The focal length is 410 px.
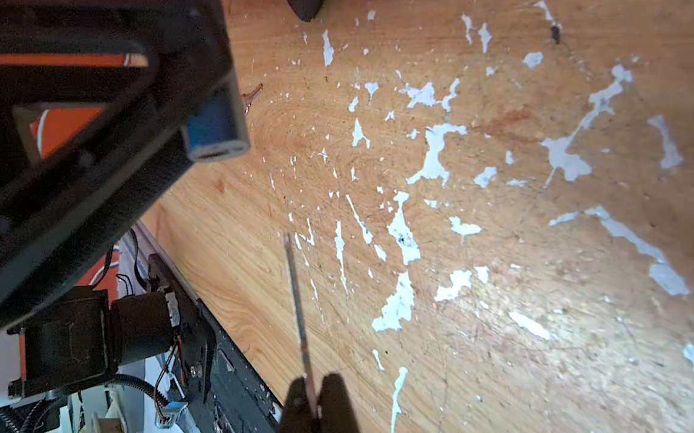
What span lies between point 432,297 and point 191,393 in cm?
34.1

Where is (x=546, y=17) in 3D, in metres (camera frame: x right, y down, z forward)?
(0.069, -0.066, 0.141)

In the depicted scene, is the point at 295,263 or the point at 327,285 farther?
the point at 295,263

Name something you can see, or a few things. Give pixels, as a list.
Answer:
- key (295,291)

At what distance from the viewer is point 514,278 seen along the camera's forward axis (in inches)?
6.38

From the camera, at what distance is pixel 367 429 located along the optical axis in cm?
23.4

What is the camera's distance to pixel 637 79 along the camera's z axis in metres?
0.125

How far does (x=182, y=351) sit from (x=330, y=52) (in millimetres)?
338

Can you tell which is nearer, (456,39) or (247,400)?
(456,39)

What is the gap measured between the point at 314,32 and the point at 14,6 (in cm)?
19.4

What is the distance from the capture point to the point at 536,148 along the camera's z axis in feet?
0.490

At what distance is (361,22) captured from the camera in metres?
0.207

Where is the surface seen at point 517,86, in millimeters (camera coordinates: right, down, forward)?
(63, -46, 151)

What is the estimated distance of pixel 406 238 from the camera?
0.199 m

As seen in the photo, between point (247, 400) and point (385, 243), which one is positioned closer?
point (385, 243)

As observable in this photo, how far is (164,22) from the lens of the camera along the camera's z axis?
71 mm

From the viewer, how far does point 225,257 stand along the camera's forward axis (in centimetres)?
35.8

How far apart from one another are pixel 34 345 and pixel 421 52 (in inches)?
14.84
